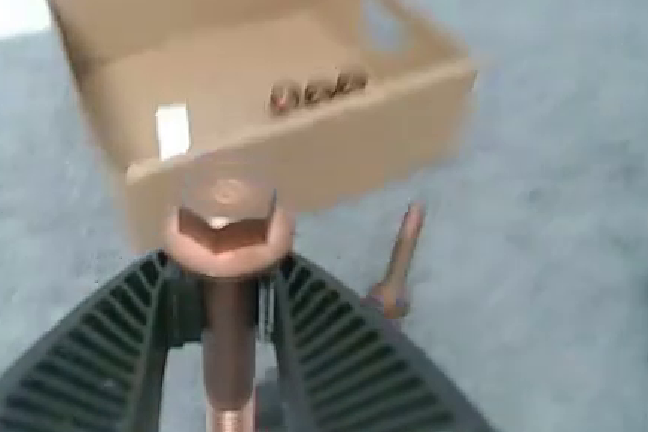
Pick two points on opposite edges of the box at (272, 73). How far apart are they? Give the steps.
Physical size ~ 22.1 cm
Endpoints: (88, 118), (444, 32)
Size in pixels = sqrt((444 - 88)**2 + (118 - 32)**2) = 366 px
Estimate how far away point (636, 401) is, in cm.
28.8
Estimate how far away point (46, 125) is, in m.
0.42
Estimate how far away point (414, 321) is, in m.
0.32
